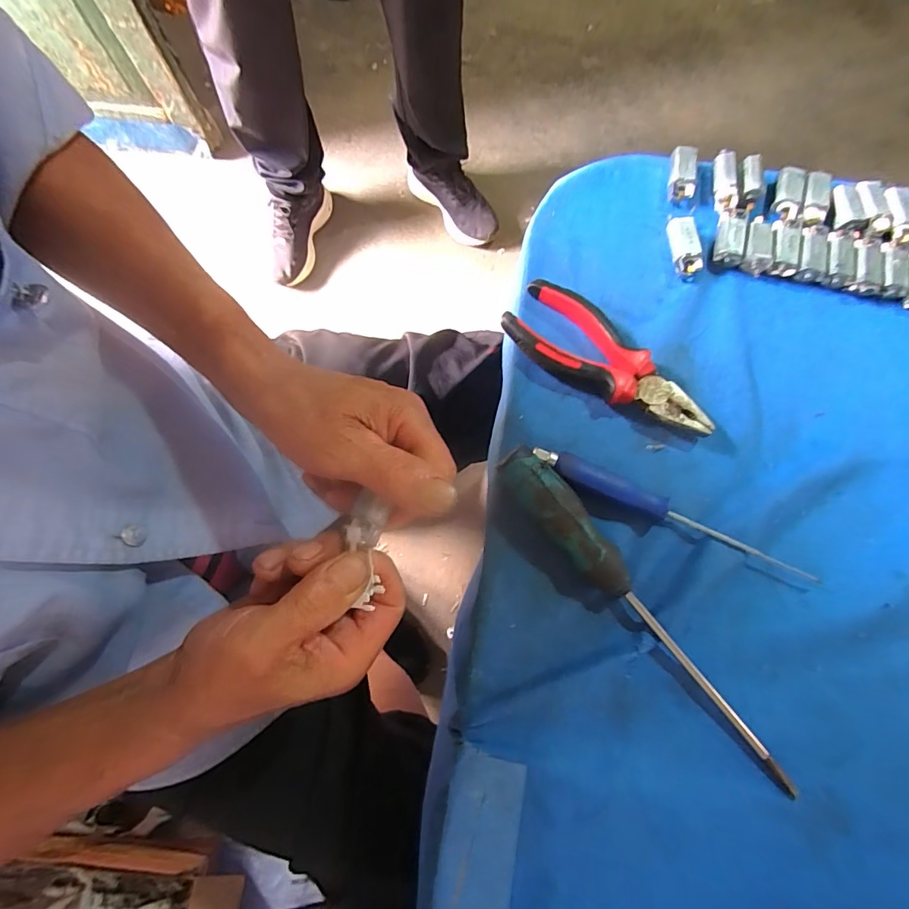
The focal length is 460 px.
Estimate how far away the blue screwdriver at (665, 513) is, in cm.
29.9
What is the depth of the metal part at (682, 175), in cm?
37.0
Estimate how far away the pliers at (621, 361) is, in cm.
32.1
